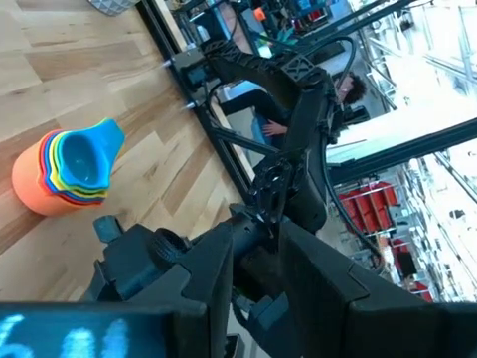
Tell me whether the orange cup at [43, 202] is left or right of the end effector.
left
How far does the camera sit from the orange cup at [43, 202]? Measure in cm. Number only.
31
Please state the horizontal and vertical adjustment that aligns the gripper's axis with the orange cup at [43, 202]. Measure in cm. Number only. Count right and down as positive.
(-19, 7)
